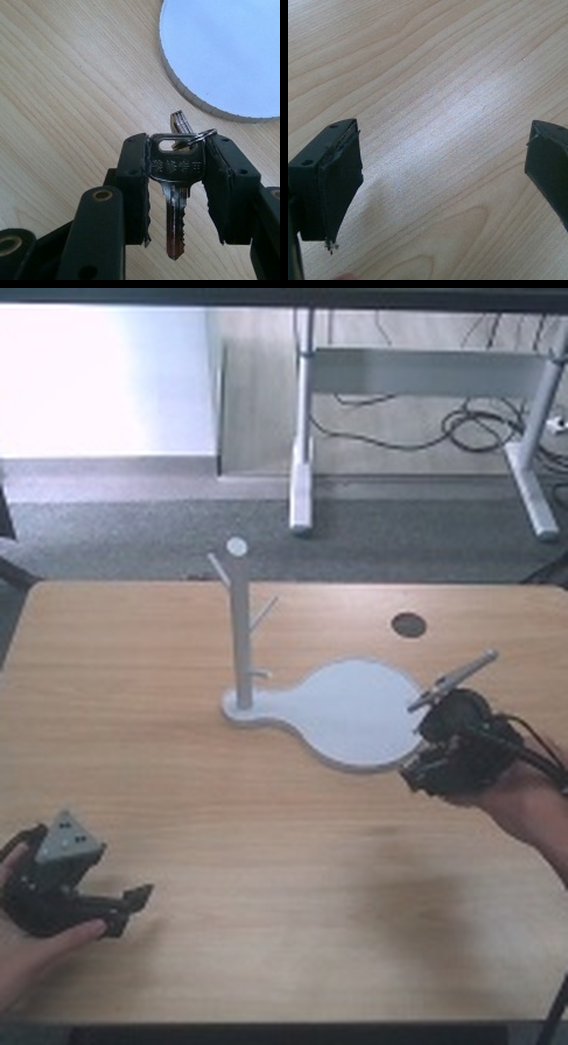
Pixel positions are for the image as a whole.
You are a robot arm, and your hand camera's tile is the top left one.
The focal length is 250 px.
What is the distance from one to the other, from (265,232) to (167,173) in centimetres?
4.2

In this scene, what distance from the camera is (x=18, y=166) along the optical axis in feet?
0.728

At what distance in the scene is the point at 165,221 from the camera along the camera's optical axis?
8.29 inches

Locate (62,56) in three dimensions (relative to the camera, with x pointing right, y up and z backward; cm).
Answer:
(-7.2, 7.8, -24.0)

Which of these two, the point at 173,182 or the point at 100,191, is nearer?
the point at 100,191

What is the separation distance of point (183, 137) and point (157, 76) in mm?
141

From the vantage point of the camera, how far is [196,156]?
0.101 metres

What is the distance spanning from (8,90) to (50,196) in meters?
0.104

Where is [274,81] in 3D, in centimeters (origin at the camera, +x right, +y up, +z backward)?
(12.0, 5.3, -21.8)

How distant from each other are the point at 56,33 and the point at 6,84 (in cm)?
6.7

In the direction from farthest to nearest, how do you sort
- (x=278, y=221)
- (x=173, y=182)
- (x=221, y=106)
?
(x=221, y=106), (x=173, y=182), (x=278, y=221)

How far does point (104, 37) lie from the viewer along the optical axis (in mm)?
242

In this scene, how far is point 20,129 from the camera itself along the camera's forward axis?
0.228 metres

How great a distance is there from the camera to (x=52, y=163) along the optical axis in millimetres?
221

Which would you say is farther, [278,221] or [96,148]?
[96,148]

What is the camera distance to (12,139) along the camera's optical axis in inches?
8.91

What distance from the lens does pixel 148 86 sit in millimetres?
232
